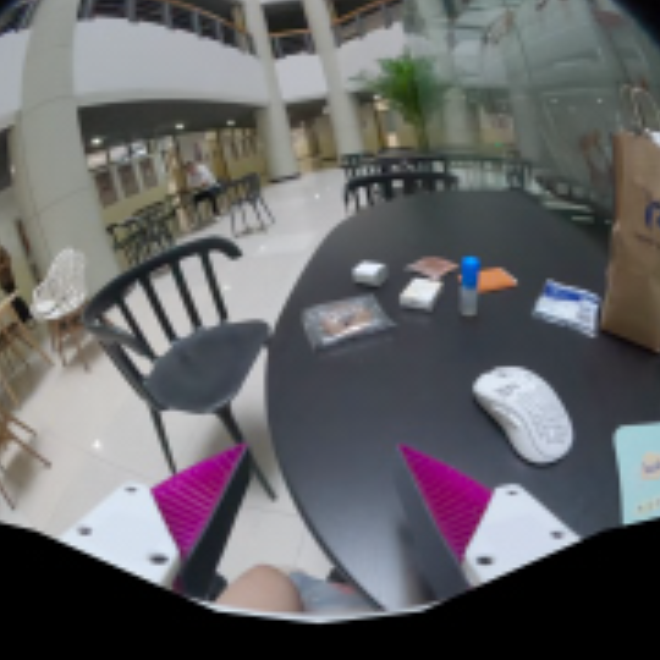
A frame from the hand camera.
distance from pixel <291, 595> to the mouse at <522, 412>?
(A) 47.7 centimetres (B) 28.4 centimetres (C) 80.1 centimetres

(A)

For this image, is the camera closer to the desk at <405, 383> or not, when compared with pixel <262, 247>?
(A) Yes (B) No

(A)

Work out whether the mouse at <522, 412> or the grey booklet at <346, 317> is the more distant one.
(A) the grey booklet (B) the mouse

(A)

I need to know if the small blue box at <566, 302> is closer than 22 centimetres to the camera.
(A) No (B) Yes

(A)

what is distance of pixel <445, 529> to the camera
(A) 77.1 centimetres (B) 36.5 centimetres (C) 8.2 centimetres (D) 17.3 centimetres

(C)

